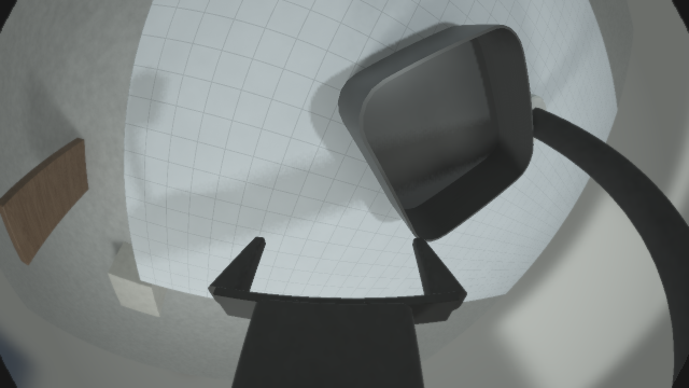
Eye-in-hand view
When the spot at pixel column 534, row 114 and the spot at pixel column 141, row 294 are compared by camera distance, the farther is the spot at pixel column 141, row 294.
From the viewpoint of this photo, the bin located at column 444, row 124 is 0.28 metres away.
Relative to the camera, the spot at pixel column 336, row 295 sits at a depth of 0.41 metres.
